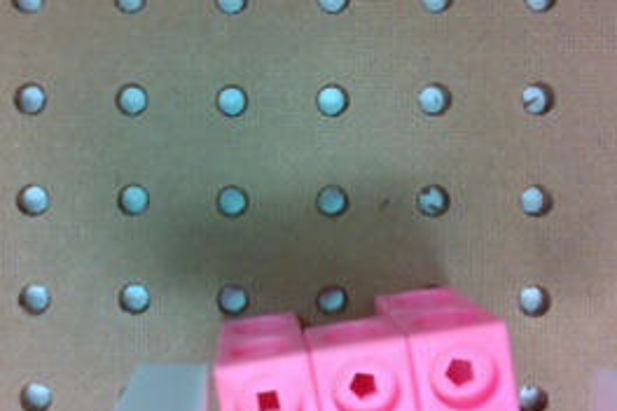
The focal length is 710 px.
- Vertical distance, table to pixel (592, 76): 0 mm.
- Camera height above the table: 180 mm.
